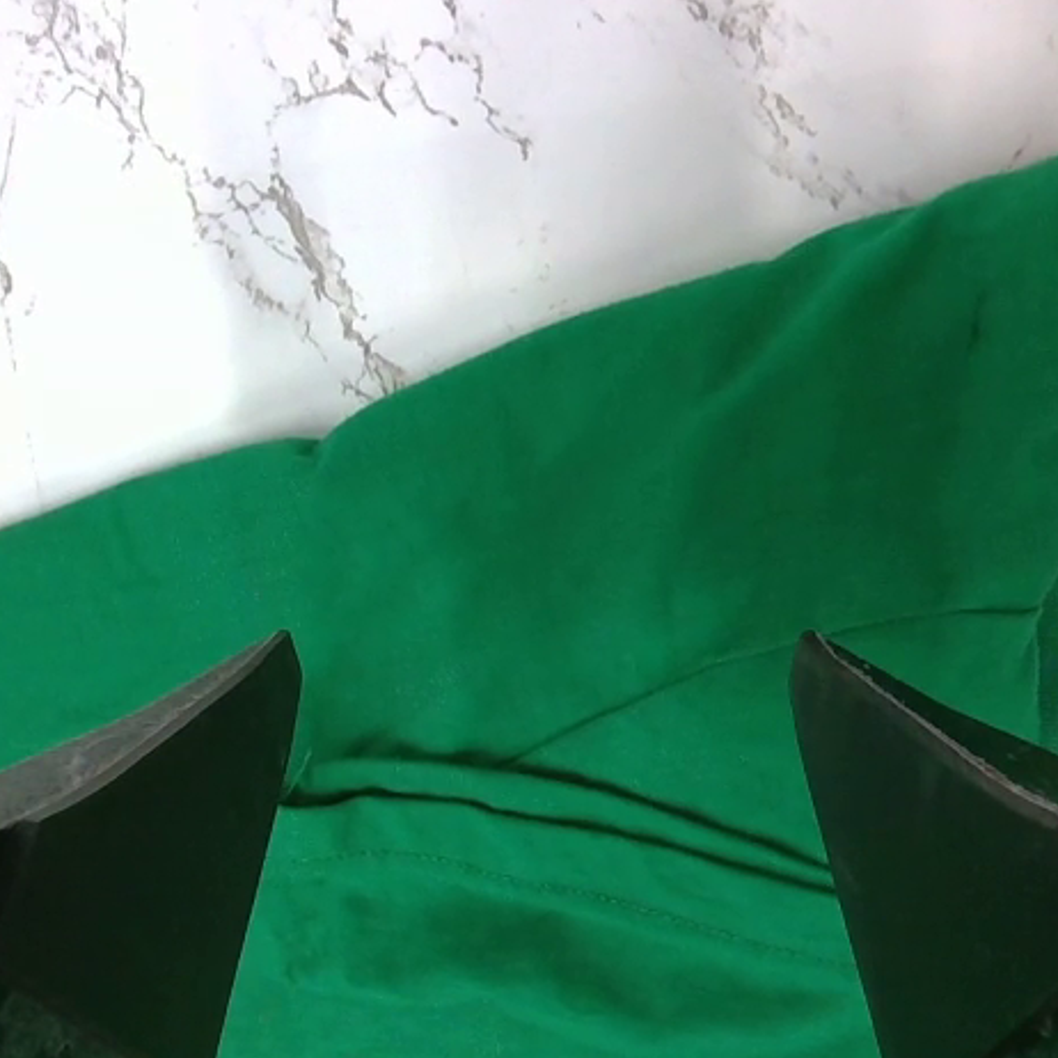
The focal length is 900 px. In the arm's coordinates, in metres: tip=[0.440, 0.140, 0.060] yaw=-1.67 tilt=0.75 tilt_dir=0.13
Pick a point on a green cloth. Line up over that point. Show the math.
Green cloth: pixel (548, 571)
Going straight down, the gripper lands at: (580, 611)
Offset right in the picture ≈ -0.007 m
Offset up in the picture ≈ 0.007 m
Picture right, in the arm's axes = (cos(yaw), sin(yaw)) = (cos(-1.67), sin(-1.67)) = (-0.099, -0.995)
Picture up, in the arm's axes = (-sin(yaw), cos(yaw)) = (0.995, -0.099)
Move = offset right × picture right + offset up × picture up = -0.007 × (-0.099, -0.995) + 0.007 × (0.995, -0.099) = (0.008, 0.006) m
Goal = tip + move = (0.440, 0.140) + (0.008, 0.006) = (0.448, 0.146) m
Distance to move = √(0.008² + 0.006²) = 0.010 m
Lined up before moving (within 0.02 m)? 0.010 < 0.02, so yes
